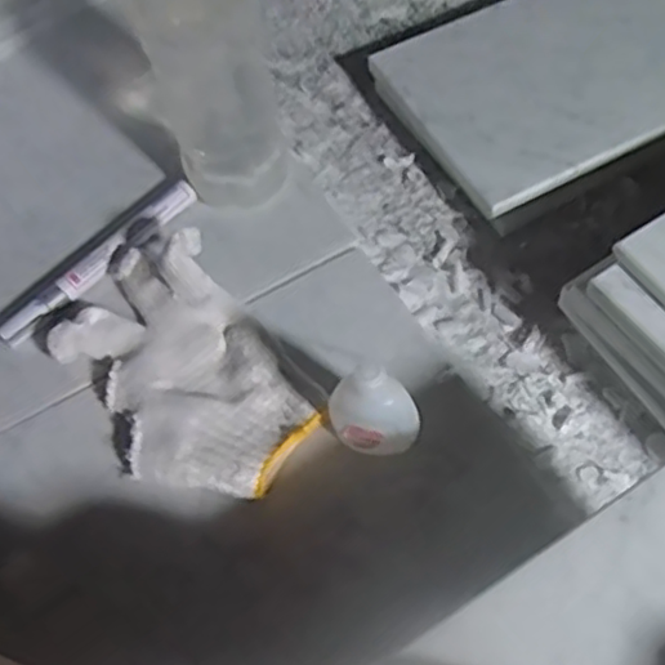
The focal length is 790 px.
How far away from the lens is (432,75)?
530 mm

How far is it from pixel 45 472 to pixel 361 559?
0.576 ft

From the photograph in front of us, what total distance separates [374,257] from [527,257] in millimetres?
95

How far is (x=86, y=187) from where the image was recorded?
53.1 cm

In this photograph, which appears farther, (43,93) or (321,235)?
(43,93)

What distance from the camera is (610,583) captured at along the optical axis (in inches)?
10.87

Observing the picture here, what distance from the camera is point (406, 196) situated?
521 millimetres

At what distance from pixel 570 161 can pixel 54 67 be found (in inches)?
14.52

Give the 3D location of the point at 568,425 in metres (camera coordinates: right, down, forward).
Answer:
(0.130, 0.052, 0.427)

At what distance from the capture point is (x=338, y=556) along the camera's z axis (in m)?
0.392

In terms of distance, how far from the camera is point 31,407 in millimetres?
450

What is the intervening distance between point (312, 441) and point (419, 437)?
0.186ft

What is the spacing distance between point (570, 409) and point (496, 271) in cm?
9.9

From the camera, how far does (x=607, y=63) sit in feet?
1.729

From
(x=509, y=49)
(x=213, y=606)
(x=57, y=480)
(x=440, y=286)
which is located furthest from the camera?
(x=509, y=49)

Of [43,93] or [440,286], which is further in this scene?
[43,93]

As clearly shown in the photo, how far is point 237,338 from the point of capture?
44.3cm

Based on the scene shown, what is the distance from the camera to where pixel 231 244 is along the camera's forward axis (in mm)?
492

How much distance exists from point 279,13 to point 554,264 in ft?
0.990

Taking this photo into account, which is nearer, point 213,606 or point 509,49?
point 213,606

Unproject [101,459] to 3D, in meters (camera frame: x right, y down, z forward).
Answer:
(-0.123, 0.068, 0.425)

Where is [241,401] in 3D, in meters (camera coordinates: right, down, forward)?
(-0.049, 0.038, 0.428)

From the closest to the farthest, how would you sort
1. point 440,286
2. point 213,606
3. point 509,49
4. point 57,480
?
point 213,606, point 57,480, point 440,286, point 509,49
